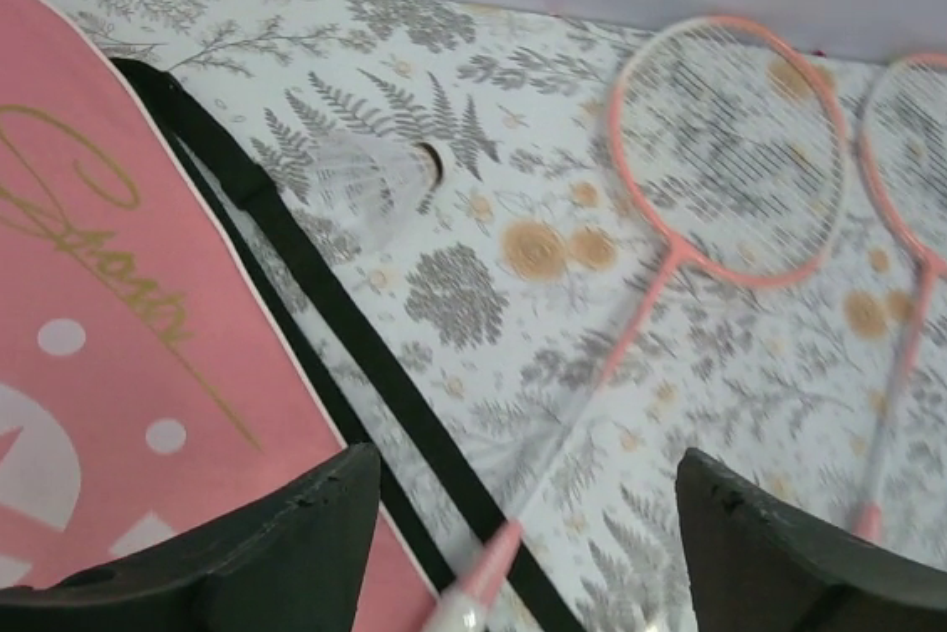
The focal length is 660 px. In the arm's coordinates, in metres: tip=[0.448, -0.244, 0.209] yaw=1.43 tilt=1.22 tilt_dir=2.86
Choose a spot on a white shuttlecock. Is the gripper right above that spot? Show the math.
White shuttlecock: at (371, 180)
Spot straight below the gripper: (388, 533)
Gap right in the picture ≈ -0.025 m
Gap up in the picture ≈ 0.196 m
Picture right, in the arm's axes = (cos(yaw), sin(yaw)) = (cos(1.43), sin(1.43)) = (0.140, 0.990)
Picture up, in the arm's axes = (-sin(yaw), cos(yaw)) = (-0.990, 0.140)
Move = gap right × picture right + gap up × picture up = -0.025 × (0.140, 0.990) + 0.196 × (-0.990, 0.140) = (-0.198, 0.003) m
Target = tip + move = (0.448, -0.244) + (-0.198, 0.003) = (0.250, -0.241) m
Length of the move = √((-0.198)² + 0.003²) = 0.198 m
Lined up (within 0.02 m)? 0.198 ≥ 0.02, so no
